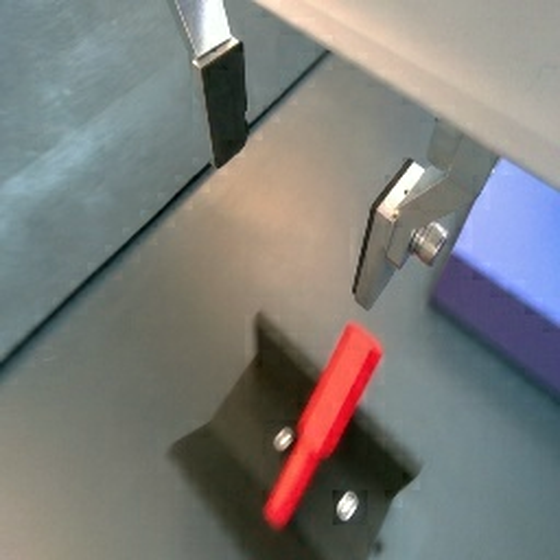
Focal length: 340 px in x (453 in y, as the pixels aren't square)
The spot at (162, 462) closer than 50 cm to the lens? Yes
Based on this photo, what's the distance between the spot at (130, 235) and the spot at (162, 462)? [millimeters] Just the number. 157
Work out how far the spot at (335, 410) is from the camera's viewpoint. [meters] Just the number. 0.185
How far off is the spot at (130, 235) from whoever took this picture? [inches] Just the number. 12.2
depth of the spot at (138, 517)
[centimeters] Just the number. 21.9
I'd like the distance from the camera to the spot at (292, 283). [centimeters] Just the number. 30.0
